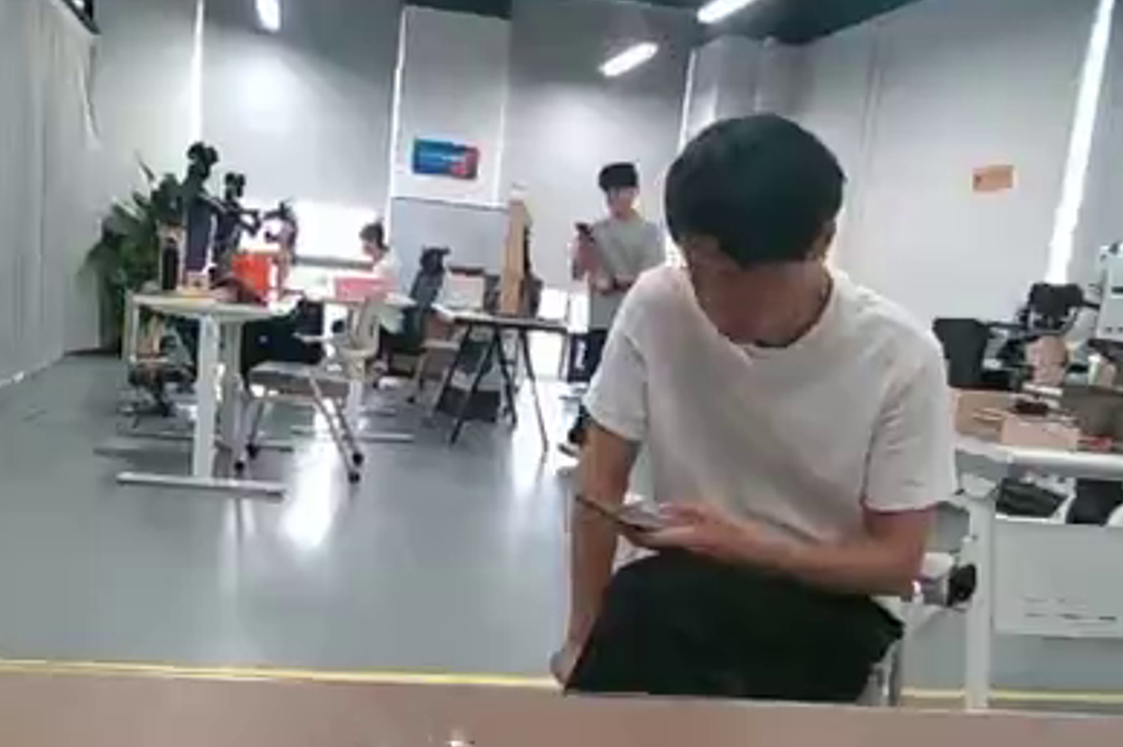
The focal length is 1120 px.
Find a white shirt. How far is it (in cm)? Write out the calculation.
Location: (829, 427)
Opposite edges: (588, 398), (950, 411)
Size in the image = √((950 − 588)² + (411 − 398)²) = 362 px
Physical size ≈ 47.2 cm
Distance from the camera = focal length × physical size / size in the image = 1120 × 47.2 / 362 = 146.0 cm
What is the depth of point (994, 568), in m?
2.42
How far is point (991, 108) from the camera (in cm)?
585.1
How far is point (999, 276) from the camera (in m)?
5.74
